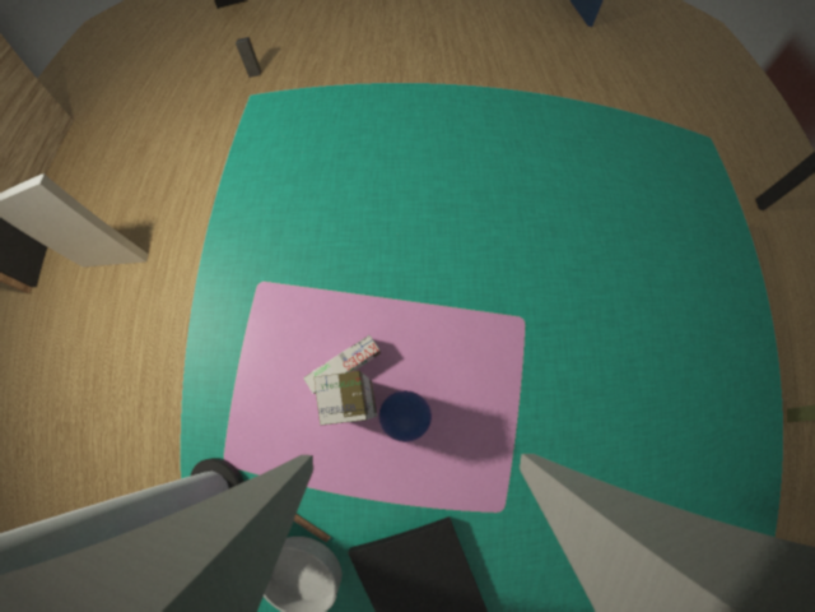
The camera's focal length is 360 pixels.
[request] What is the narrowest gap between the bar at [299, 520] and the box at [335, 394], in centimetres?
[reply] 15.4
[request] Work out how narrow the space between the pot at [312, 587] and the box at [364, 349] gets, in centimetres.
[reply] 21.1
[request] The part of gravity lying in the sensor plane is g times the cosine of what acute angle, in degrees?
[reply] 74
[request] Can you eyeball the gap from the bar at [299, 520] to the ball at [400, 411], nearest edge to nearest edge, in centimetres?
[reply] 17.5
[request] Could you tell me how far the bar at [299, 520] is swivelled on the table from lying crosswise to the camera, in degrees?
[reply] 32
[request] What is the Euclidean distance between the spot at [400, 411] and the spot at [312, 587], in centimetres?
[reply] 30.8
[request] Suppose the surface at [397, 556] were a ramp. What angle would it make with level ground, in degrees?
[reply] 0
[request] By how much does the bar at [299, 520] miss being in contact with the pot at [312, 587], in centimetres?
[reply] 0.8
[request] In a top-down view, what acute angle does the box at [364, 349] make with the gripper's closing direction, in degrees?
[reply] 35
